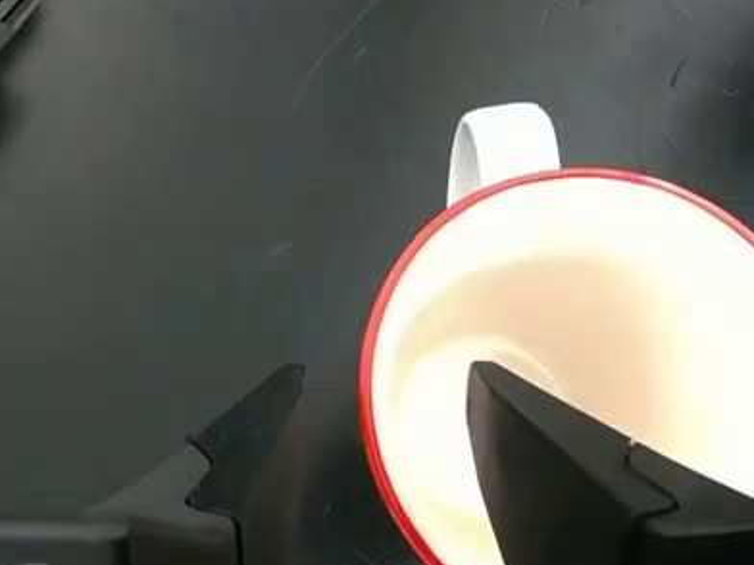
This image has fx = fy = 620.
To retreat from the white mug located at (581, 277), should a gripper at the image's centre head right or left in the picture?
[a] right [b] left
b
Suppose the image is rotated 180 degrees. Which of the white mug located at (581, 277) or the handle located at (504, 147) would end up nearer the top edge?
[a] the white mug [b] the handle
a
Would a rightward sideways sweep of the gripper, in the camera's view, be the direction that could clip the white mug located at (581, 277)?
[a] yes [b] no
a
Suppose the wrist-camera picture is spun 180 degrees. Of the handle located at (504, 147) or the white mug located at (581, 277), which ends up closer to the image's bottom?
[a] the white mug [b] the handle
b
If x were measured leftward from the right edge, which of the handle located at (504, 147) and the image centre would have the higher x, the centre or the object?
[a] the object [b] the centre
b
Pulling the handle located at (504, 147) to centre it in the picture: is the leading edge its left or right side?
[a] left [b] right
a
